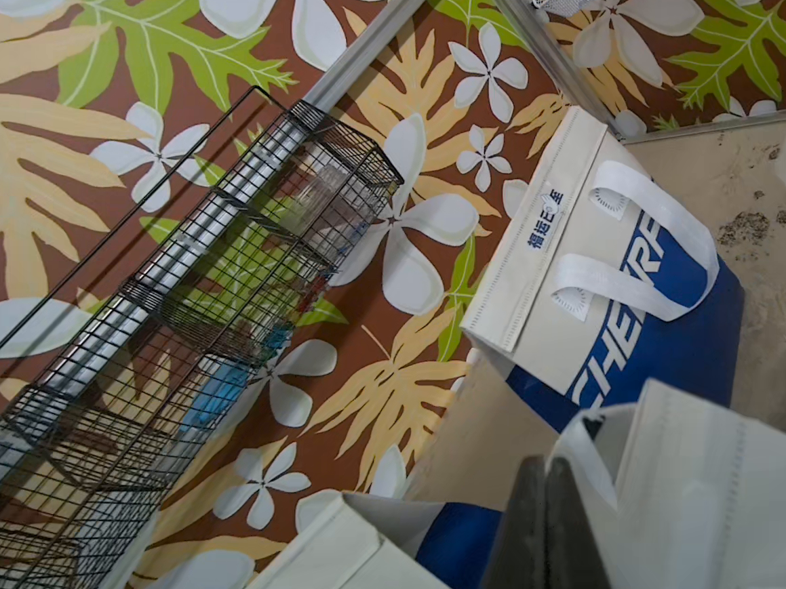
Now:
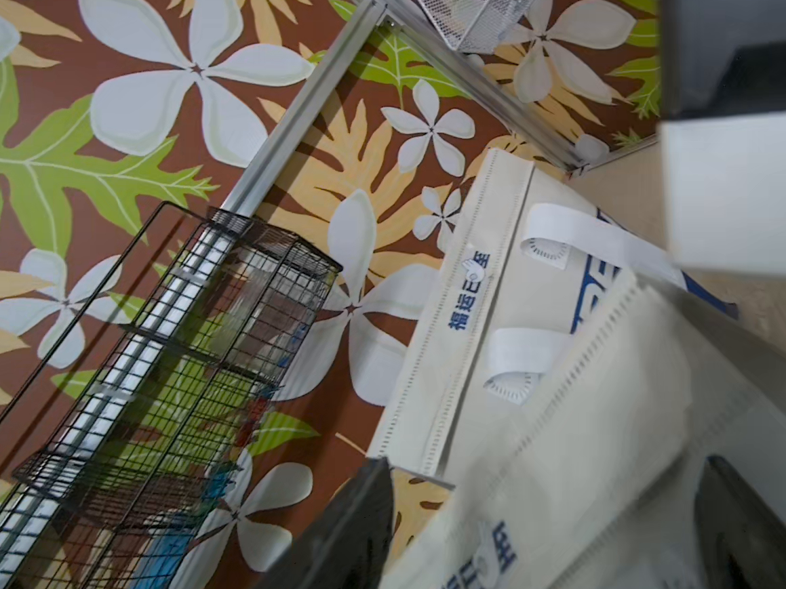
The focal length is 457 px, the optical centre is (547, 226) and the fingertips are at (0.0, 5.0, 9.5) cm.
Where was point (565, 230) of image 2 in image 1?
[628, 187]
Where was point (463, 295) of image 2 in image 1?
[540, 221]
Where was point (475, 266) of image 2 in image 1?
[550, 200]
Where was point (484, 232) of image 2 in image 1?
[561, 174]
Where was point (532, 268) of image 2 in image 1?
[595, 213]
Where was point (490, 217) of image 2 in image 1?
[567, 162]
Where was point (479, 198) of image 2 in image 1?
[560, 145]
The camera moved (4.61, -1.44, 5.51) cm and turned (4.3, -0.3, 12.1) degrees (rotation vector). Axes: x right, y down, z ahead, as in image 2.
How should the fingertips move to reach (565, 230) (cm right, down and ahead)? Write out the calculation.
Same point in image 1: (628, 187)
Lens distortion: small
Without the rotation = (628, 187) rotated by (-4.3, 0.3, -12.1) degrees = (624, 205)
Disparity in x = 624 - 565 = 59 px
Pixels from centre = 624 - 547 = 77 px
Depth = (focal length × move right - pixels from centre × move ahead) / disparity = (457 × 4.61 - 77 × 5.51) / 59 = (2106.77 - 424.27) / 59 = 1682.5 / 59 = 28.5 cm
Right of the camera = (x - centre x) × depth / focal length = (565 - 547) × 28.5 / 457 = 1.1 cm
Down from the camera = (y - centre y) × depth / focal length = (230 - 226) × 28.5 / 457 = 0.2 cm
From the fingertips = (right, down, depth) - fingertips = (1.1, 0.2, 28.5) - (0.0, 5.0, 9.5) = (1.1, -4.8, 19.0) cm
Is that point where the fingertips would close? no
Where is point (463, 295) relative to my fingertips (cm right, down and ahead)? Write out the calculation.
Same point in image 1: (540, 221)
Lens distortion: small
Without the rotation = (540, 221) rotated by (-4.3, 0.3, -12.1) degrees = (545, 256)
Disparity in x = 545 - 463 = 82 px
Pixels from centre = 545 - 547 = -2 px
Depth = (focal length × move right - pixels from centre × move ahead) / disparity = (457 × 4.61 - (-2) × 5.51) / 82 = (2106.77 - (-11.02)) / 82 = 2117.79 / 82 = 25.8 cm
Right of the camera ≈ -4.8 cm
Down from the camera ≈ 3.6 cm
From the fingertips = (right, down, depth) - fingertips = (-4.8, 3.6, 25.8) - (0.0, 5.0, 9.5) = (-4.8, -1.4, 16.3) cm
Is that point where the fingertips would close? no
